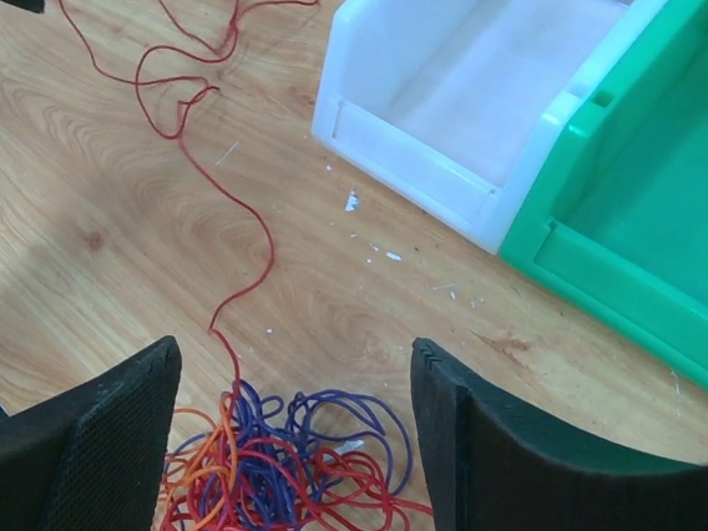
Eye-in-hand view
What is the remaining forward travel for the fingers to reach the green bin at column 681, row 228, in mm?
101 millimetres

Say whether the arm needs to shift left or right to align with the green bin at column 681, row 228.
Right

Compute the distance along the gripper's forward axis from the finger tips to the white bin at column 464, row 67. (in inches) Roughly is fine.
9 inches

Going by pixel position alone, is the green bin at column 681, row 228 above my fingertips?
Yes

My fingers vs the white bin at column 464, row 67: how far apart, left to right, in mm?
Right: 91 millimetres

